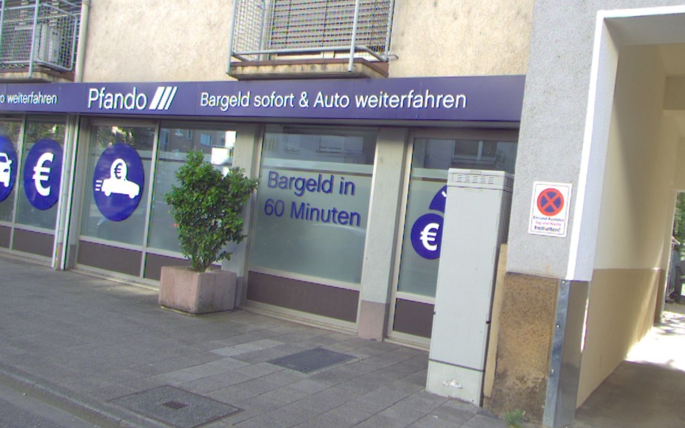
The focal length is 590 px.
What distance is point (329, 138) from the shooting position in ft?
29.8

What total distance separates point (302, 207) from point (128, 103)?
3090 mm

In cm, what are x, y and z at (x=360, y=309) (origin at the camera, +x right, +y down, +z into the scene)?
(23, 111, 705)

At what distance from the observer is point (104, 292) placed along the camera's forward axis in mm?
8516

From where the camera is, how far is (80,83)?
10107 mm

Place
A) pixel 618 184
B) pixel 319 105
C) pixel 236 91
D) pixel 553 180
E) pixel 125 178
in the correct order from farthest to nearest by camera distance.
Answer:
pixel 125 178 → pixel 236 91 → pixel 319 105 → pixel 618 184 → pixel 553 180

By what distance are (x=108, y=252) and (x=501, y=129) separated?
6563 mm

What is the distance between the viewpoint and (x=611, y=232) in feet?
18.5

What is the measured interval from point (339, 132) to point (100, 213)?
422 centimetres

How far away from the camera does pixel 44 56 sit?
32.9 ft

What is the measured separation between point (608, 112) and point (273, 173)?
15.0ft

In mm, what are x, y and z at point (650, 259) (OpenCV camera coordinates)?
(5179, 725, 9530)

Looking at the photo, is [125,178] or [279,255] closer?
[279,255]

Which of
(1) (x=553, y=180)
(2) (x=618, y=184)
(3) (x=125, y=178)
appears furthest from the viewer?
(3) (x=125, y=178)

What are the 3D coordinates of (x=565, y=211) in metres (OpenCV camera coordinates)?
(1.73, -0.02, 4.46)

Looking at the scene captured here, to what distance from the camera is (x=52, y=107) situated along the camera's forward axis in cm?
973

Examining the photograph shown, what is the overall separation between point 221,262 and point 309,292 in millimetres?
1364

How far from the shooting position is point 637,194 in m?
7.15

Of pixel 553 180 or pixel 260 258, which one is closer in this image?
pixel 553 180

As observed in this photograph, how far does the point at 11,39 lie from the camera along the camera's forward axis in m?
10.3

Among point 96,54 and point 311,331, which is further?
point 96,54

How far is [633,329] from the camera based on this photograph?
27.0 feet

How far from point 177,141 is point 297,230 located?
5.47 metres
